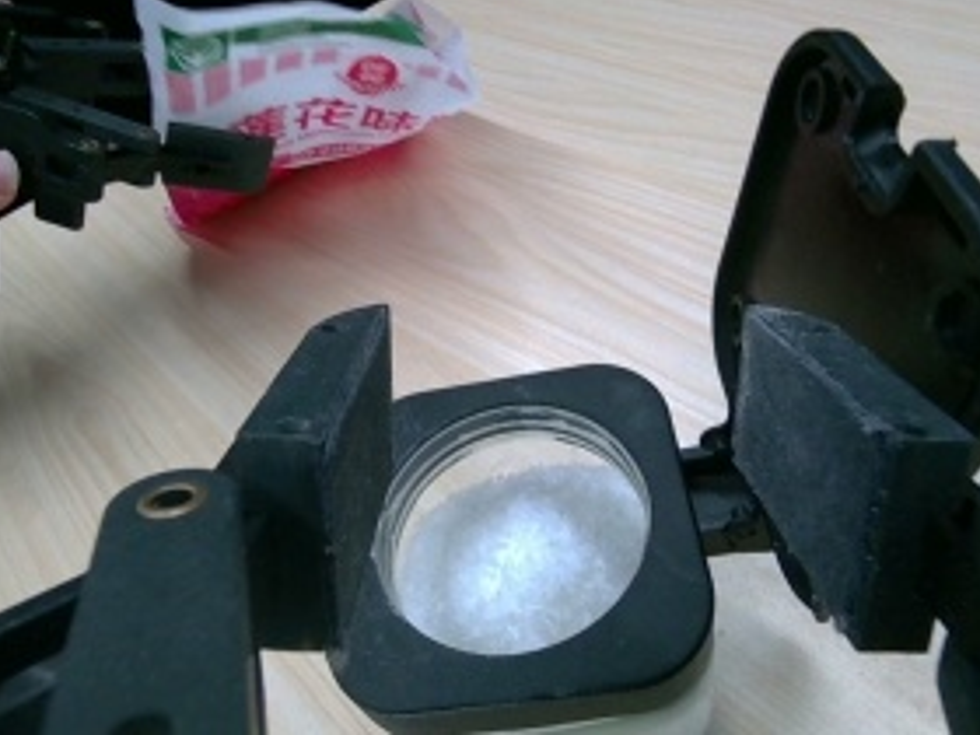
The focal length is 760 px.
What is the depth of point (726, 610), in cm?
21.4
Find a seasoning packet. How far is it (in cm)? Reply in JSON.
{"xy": [327, 78], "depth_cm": 30.0}
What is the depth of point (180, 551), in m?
0.059
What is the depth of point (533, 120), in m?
0.417
